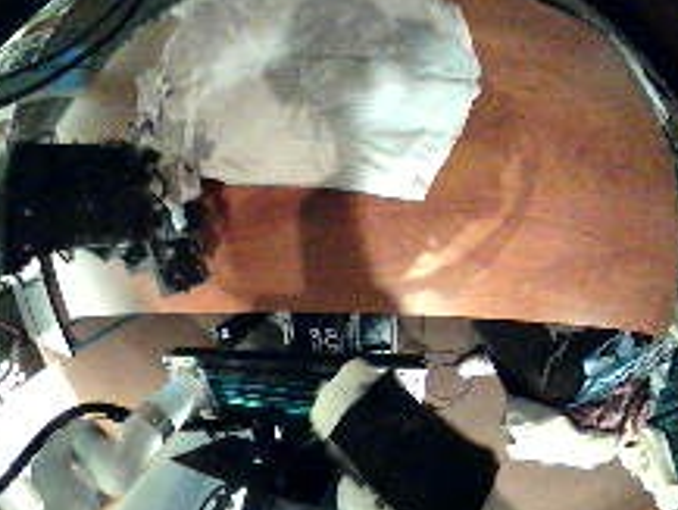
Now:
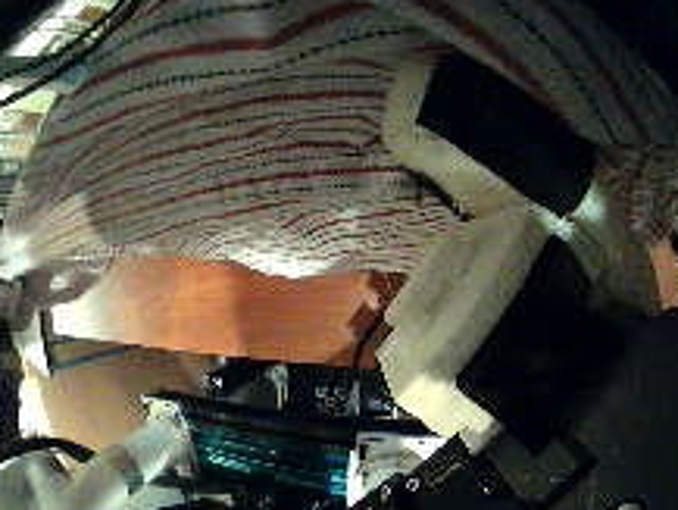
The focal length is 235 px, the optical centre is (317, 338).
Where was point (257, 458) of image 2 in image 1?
[269, 395]
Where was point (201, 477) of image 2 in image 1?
[222, 417]
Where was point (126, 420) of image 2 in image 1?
[151, 380]
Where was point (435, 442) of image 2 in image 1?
[416, 374]
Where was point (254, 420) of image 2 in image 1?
[263, 362]
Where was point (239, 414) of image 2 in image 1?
[249, 359]
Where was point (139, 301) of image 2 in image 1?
[145, 276]
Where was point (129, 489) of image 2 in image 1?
[163, 438]
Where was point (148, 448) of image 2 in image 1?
[174, 400]
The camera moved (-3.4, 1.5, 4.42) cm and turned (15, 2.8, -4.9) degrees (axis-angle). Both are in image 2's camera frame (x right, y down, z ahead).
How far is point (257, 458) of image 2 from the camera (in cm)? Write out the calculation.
In image 1: (269, 395)
Lens distortion: too large to triangulate
Estimated depth ≈ 39.4 cm
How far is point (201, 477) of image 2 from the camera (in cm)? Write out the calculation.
In image 1: (222, 417)
Lens distortion: too large to triangulate
Estimated depth ≈ 45.4 cm
